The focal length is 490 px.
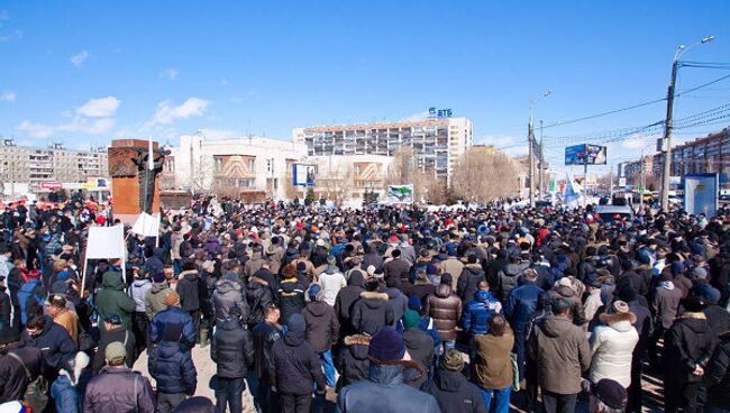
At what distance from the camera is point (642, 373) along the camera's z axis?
6918 millimetres

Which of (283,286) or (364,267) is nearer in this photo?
(283,286)

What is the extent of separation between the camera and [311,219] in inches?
751

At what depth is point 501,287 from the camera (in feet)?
25.4

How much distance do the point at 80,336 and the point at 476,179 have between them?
50144mm

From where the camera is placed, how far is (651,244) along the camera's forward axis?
10.5 m

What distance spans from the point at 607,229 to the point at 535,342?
10.7 metres

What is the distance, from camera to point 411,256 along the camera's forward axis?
1040 cm

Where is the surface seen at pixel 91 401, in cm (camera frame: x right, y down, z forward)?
(-208, 148, 376)

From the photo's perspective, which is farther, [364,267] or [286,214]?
[286,214]

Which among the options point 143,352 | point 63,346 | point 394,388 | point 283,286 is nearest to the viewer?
point 394,388

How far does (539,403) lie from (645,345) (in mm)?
1401

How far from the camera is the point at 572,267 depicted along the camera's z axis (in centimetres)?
909

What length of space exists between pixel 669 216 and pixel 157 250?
19394 mm

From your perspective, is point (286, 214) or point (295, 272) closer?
point (295, 272)

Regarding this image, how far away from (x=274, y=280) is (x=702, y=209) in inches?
802

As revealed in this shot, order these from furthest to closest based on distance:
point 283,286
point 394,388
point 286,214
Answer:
point 286,214
point 283,286
point 394,388

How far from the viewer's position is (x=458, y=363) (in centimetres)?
360

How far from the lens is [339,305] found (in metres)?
6.60

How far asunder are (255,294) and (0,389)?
328 cm

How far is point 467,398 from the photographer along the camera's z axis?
3562 millimetres

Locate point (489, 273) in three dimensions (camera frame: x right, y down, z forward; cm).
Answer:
(228, 123, 907)

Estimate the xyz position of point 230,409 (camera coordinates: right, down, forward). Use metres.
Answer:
(-1.46, 2.21, 5.38)
